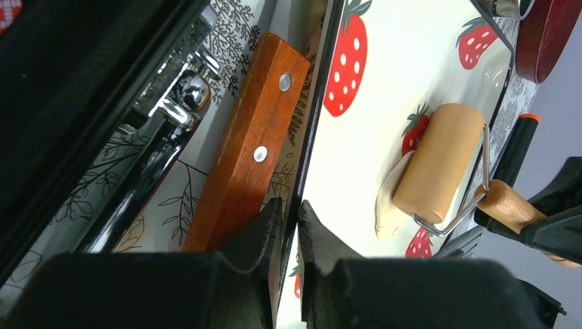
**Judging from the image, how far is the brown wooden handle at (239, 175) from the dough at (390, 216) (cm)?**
19.1

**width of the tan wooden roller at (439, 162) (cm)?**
4.3

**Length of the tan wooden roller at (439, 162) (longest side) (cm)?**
9.9

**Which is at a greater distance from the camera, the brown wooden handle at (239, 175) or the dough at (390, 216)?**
dough

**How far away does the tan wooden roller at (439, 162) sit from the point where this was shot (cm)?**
23.9

